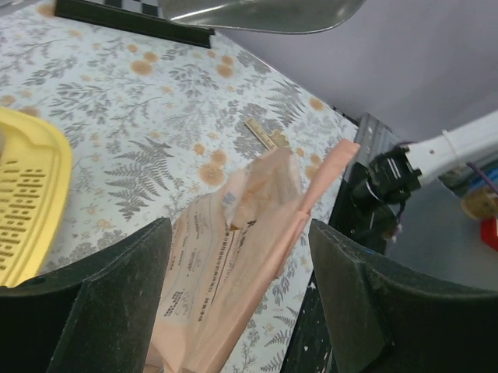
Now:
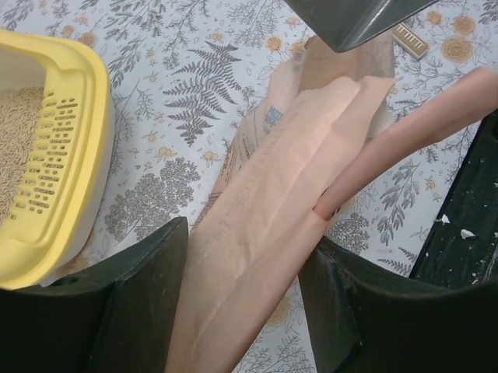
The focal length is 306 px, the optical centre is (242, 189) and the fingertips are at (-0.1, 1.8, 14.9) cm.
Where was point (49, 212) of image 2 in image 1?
[6, 272]
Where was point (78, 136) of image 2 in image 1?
[42, 203]
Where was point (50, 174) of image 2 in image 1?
[9, 236]
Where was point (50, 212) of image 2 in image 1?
[7, 272]
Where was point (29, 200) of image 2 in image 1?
out of view
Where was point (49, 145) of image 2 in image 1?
[8, 209]
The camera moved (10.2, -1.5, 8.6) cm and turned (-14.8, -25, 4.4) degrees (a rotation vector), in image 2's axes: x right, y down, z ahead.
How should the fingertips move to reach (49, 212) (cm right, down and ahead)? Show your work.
In image 1: (6, 272)
Lens distortion: small
Without the rotation = (6, 272) rotated by (14.8, 25, -4.4) degrees = (180, 192)
Shift in x = 180 - 49 = 131 px
Pixels from centre = 180 - 242 = -62 px
Depth = (focal length * move right - pixels from centre * move ahead) / shift = (306 * 10.2 - (-62) * 8.6) / 131 = (3121.2 - (-533.2)) / 131 = 3654.4 / 131 = 27.9 cm
Right of the camera ≈ -17.9 cm
Down from the camera ≈ 2.1 cm
From the fingertips = (right, down, depth) - fingertips = (-17.9, 2.1, 27.9) - (-0.1, 1.8, 14.9) = (-17.8, 0.3, 13.0) cm
If I closed now, would that point be between the fingertips? no
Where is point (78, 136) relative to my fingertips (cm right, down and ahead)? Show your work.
In image 1: (42, 203)
Lens distortion: small
Without the rotation = (42, 203) rotated by (14.8, 25, -4.4) degrees = (195, 134)
Shift in x = 195 - 78 = 117 px
Pixels from centre = 195 - 242 = -47 px
Depth = (focal length * move right - pixels from centre * move ahead) / shift = (306 * 10.2 - (-47) * 8.6) / 117 = (3121.2 - (-404.2)) / 117 = 3525.4 / 117 = 30.1 cm
Right of the camera ≈ -16.4 cm
Down from the camera ≈ -5.3 cm
From the fingertips = (right, down, depth) - fingertips = (-16.4, -5.3, 30.1) - (-0.1, 1.8, 14.9) = (-16.3, -7.1, 15.2) cm
If I closed now, would that point be between the fingertips? no
